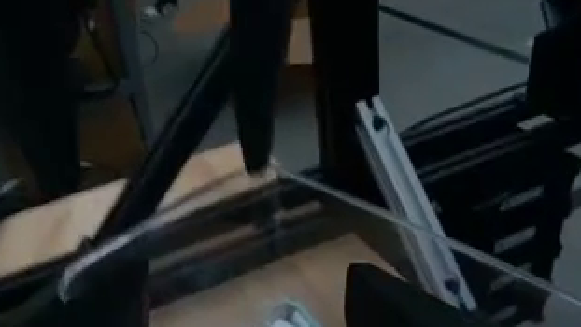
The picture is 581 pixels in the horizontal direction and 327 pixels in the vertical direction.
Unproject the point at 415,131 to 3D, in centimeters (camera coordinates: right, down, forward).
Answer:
(11.0, -2.8, 56.8)

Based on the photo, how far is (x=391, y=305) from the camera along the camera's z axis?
0.291ft

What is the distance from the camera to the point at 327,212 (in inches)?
19.24

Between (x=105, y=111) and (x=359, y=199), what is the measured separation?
5.442 ft

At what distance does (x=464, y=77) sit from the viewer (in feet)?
9.417

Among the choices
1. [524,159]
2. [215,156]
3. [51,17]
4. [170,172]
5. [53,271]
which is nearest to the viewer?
[51,17]

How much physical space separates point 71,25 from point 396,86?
9.077ft

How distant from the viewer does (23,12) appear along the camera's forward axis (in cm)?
13.9

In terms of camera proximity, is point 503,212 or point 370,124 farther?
point 503,212

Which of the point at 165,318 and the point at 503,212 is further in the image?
the point at 503,212

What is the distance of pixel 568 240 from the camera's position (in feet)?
5.974

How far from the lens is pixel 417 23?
11.706 ft

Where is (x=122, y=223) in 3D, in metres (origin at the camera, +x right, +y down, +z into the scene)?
(-0.110, 0.039, 0.382)

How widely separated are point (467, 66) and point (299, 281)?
2709 mm

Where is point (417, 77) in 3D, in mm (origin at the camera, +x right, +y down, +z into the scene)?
(569, -393, 2919)

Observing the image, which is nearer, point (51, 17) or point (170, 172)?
point (51, 17)

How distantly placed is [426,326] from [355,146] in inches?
14.57

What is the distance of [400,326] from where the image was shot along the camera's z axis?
8.6 cm

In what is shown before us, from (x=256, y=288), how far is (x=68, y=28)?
1.013 feet

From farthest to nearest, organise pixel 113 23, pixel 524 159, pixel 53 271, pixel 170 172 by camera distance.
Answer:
pixel 113 23, pixel 524 159, pixel 53 271, pixel 170 172

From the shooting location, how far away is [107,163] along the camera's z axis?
2029 millimetres

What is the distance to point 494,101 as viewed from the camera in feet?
2.004

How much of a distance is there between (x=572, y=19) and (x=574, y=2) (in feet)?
0.044
